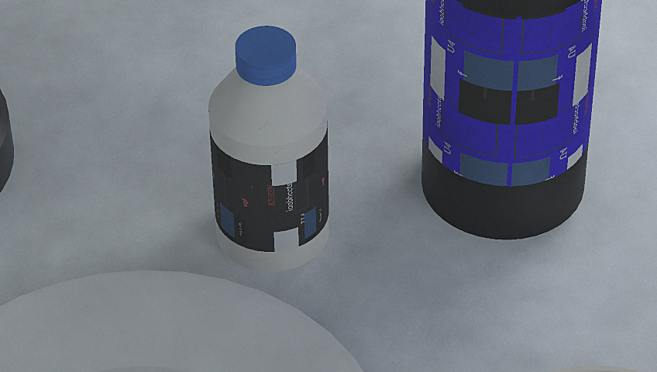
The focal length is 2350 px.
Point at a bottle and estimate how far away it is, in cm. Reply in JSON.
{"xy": [270, 156], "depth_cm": 116.4}
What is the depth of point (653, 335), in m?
1.188
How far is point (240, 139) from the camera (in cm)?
116.1
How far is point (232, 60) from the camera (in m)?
1.340
